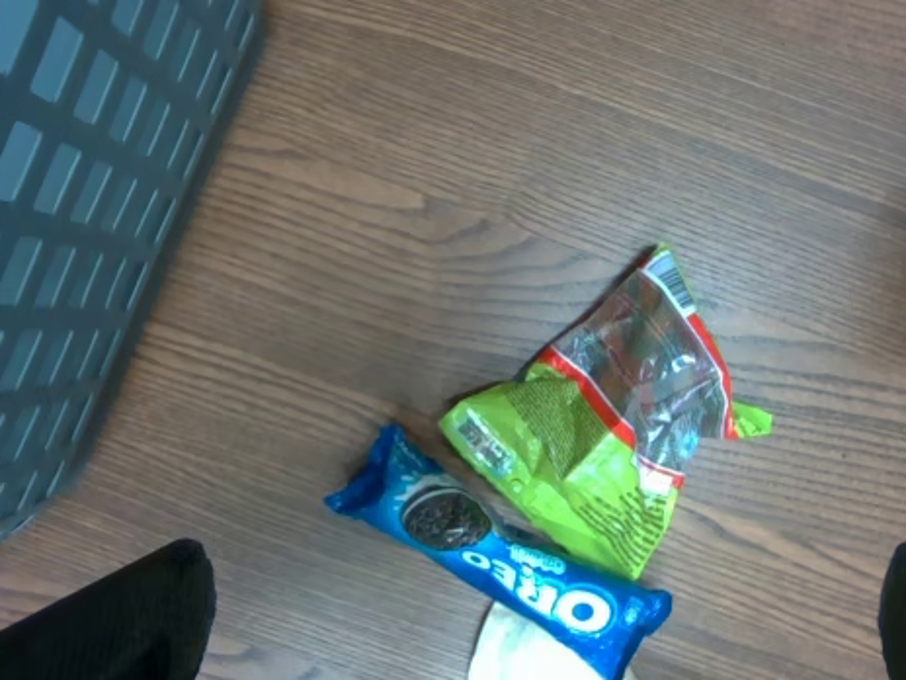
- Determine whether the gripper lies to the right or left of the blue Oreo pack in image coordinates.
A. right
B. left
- B. left
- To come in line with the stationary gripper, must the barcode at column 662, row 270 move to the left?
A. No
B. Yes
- B. Yes
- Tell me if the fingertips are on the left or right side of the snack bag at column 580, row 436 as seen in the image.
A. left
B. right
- A. left
